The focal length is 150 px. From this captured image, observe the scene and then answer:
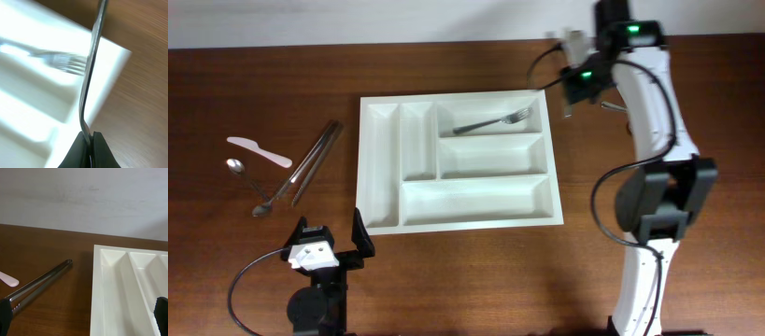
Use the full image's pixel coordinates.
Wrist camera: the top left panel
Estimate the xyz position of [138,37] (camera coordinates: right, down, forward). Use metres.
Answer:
(0.078, -0.067, 0.212)

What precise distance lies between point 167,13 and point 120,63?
0.308 ft

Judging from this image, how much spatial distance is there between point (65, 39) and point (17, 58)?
8.1 centimetres

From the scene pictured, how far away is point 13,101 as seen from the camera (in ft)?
0.811

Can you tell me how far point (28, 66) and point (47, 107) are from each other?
7.1 cm

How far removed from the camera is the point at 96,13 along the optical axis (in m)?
0.217

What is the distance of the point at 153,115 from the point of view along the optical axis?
220 mm

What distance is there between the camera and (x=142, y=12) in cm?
20.8

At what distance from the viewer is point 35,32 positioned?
23.0cm

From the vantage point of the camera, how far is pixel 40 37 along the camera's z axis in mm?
230

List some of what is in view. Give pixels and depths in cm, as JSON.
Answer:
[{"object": "thin metal utensil", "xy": [90, 70], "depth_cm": 22.6}]

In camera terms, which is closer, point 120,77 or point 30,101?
point 120,77

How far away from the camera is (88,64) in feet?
0.738

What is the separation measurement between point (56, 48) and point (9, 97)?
0.111 meters

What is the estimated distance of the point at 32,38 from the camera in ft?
0.760

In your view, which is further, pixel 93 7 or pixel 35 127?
pixel 35 127

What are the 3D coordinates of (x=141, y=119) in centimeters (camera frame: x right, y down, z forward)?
(8.6, 5.3, 22.4)
